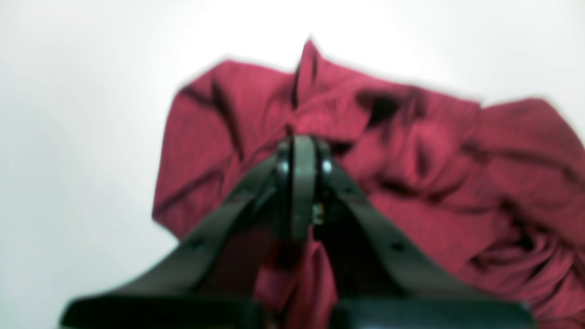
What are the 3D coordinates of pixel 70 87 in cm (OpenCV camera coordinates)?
(-13.3, -4.6, 14.3)

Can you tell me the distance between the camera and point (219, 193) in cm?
15.5

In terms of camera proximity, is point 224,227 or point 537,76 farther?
point 537,76

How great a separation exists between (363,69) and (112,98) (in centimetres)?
16.9

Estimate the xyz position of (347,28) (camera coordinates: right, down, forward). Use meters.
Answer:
(0.038, -0.106, 0.189)

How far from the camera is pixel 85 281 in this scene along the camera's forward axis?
0.447 ft

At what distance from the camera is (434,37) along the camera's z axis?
20.7 centimetres

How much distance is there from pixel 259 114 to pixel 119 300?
12.8cm

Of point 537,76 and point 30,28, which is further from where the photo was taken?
point 537,76

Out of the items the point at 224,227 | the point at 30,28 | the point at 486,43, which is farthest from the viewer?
the point at 486,43

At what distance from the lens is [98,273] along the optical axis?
138 millimetres

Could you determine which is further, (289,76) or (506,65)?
(506,65)

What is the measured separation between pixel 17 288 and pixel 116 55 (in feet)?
0.461

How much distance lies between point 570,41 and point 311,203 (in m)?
0.343

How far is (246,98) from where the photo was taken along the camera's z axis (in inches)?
6.14

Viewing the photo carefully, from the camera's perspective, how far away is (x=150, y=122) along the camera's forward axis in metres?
0.152

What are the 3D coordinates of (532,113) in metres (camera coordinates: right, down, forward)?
(0.198, -0.046, 0.206)

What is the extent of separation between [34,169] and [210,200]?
9.7 cm

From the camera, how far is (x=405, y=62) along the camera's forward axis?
197 mm

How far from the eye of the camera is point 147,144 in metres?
0.150

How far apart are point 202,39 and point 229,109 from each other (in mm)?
53

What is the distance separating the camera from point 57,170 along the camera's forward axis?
0.453 feet

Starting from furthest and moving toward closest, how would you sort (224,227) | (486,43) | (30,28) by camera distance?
(486,43) → (30,28) → (224,227)
